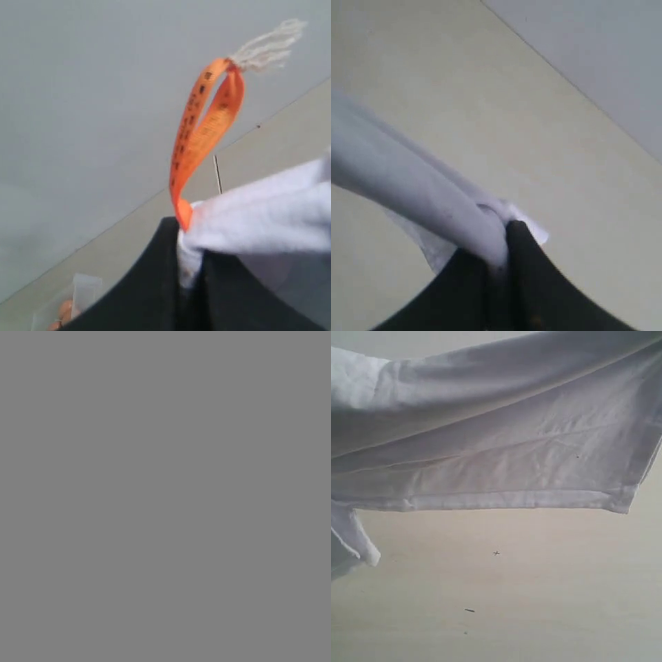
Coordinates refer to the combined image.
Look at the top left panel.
Prompt: distance from the spot at pixel x=144, y=59 to the spot at pixel x=93, y=107, in mm? Digits only.
Response: 127

Prompt: camera to the spot at pixel x=144, y=59 distance pls
[mm] Digits only.
Response: 537

Prompt: whether the spot at pixel x=82, y=196 is farther from the viewer than the spot at pixel x=90, y=143
Reply YES or NO.
Response: YES

Prompt: Determine whether the spot at pixel x=218, y=176 is positioned at a distance of less than 500 mm from the camera. Reply YES or NO.
Response: NO

Prompt: What's the depth to the spot at pixel x=287, y=82, in mm? Digits only.
Response: 623

Prompt: Which one is closer up, the spot at pixel x=6, y=38 or the spot at pixel x=93, y=107?
Response: spot at pixel x=6, y=38

